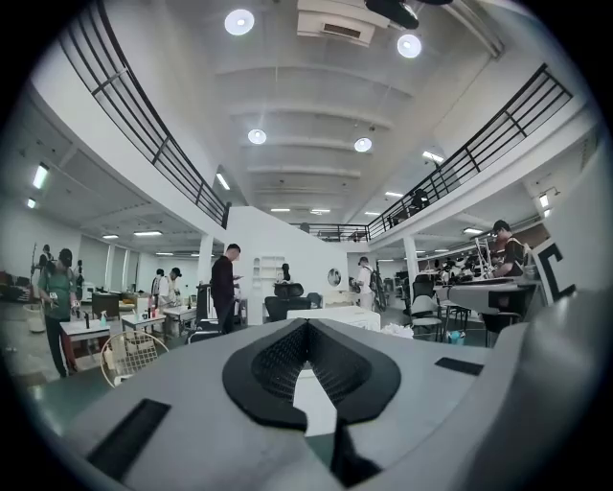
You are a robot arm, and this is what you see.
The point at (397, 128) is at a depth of 3.88 meters.
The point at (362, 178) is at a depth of 6.90 meters.
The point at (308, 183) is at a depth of 7.45 meters.
